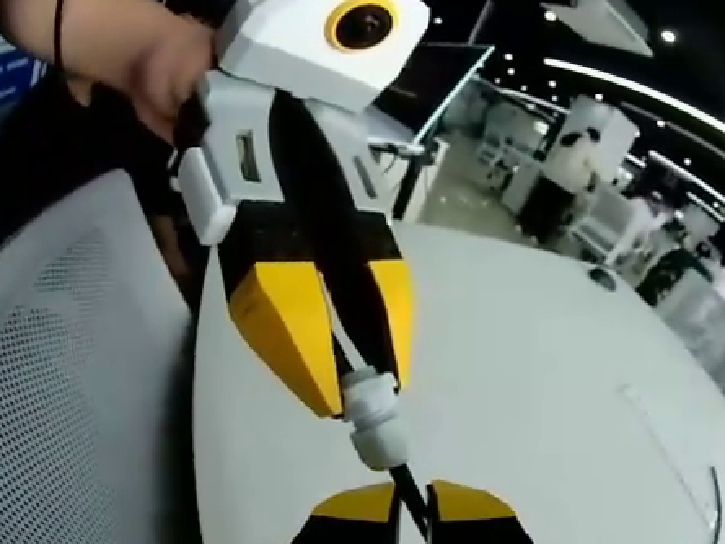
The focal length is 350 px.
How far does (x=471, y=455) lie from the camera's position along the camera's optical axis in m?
0.27

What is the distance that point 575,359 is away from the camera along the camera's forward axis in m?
0.45

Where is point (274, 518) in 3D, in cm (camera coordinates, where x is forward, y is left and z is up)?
(18.6, 6.6, -16.5)

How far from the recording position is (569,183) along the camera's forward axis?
10.104 ft

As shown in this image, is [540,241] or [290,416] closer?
[290,416]

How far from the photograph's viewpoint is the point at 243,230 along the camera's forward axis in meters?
0.10

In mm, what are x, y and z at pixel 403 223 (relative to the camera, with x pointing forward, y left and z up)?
(667, -78, 95)

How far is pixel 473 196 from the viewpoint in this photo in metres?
3.98

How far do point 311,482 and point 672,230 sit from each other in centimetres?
455.9

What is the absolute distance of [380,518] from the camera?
7.0cm

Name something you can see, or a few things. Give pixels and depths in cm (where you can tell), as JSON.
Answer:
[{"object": "thin black cable", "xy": [416, 502]}, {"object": "gland", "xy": [375, 409], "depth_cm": 10.2}]

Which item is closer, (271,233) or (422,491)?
(271,233)

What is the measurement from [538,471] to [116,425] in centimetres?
37.0

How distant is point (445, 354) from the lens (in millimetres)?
380

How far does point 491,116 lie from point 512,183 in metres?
1.53

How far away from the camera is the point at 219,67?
0.402 ft

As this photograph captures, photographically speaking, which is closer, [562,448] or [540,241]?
[562,448]

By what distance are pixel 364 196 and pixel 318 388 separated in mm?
83
